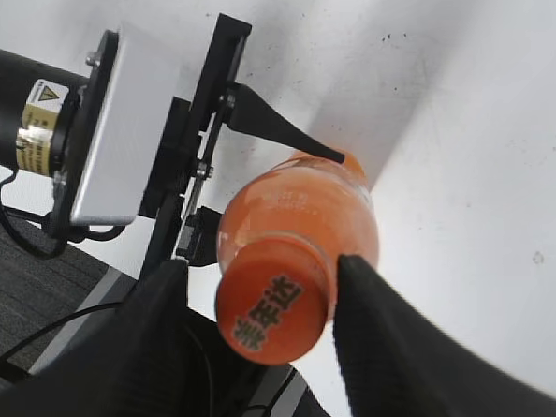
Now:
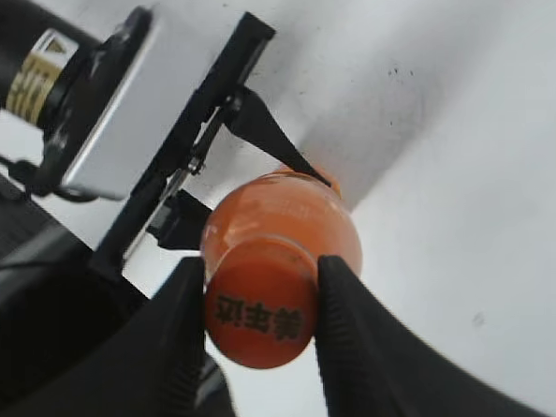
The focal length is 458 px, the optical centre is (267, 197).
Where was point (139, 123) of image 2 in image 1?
[126, 144]
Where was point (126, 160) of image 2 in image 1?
[124, 182]
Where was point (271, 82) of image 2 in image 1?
[268, 79]
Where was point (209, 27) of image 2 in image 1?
[196, 42]
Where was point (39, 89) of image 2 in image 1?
[42, 138]
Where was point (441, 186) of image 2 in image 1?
[462, 140]
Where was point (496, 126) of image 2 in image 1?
[504, 65]
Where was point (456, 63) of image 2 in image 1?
[447, 12]
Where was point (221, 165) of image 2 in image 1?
[238, 171]
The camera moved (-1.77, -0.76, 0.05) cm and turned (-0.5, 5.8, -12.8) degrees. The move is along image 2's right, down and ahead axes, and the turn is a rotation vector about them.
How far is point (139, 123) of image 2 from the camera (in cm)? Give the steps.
In image 1: (126, 144)
Lens distortion: small
Without the rotation = (126, 144) rotated by (0.5, -5.8, 12.8) degrees = (90, 102)
Disparity in x = 90 - 139 = -49 px
Pixels from centre = 90 - 267 = -177 px
Depth = (focal length * move right - pixels from centre * move ahead) / disparity = (458 * (-1.77) - (-177) * 0.05) / (-49) = (-810.66 - (-8.85)) / (-49) = -801.81 / (-49) = 16.4 cm
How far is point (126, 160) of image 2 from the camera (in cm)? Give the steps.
In image 1: (124, 182)
Lens distortion: small
Without the rotation = (124, 182) rotated by (0.5, -5.8, 12.8) degrees = (79, 140)
Disparity in x = 79 - 126 = -47 px
Pixels from centre = 79 - 267 = -188 px
Depth = (focal length * move right - pixels from centre * move ahead) / disparity = (458 * (-1.77) - (-188) * 0.05) / (-47) = (-810.66 - (-9.4)) / (-47) = -801.26 / (-47) = 17.0 cm
